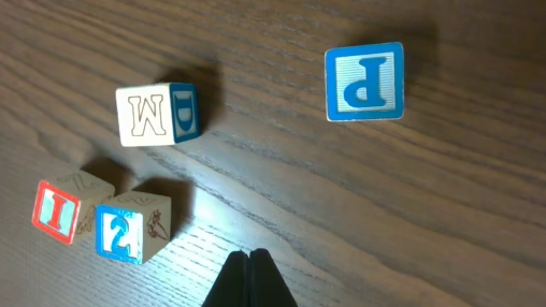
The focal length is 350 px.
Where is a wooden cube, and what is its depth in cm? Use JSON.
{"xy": [71, 193], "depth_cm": 19.2}
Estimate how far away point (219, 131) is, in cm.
19.1
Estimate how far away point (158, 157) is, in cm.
20.5
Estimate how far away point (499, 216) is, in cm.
15.7
